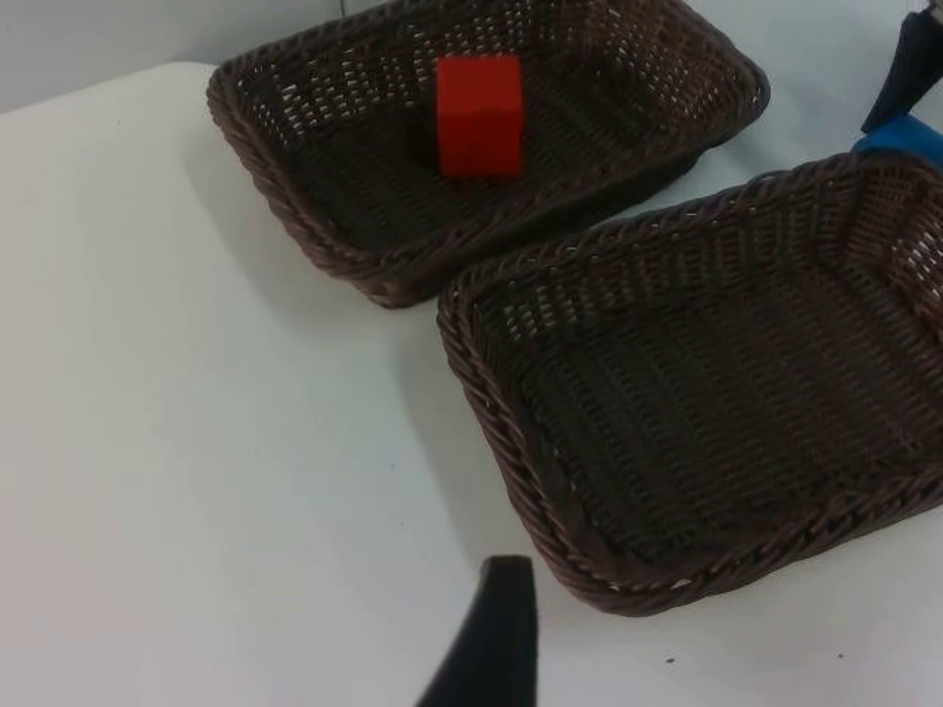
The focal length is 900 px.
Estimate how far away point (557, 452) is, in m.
0.45
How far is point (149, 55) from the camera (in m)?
0.62
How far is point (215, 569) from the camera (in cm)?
42.9
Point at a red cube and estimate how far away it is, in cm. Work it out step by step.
Pixel: (479, 112)
Opposite edges: (479, 56), (479, 177)
Size in pixels = 177 − 56 = 121 px
True size ≈ 6.9 cm
Distance = focal length × true size / size in pixels = 900 × 6.9 / 121 = 51.3 cm
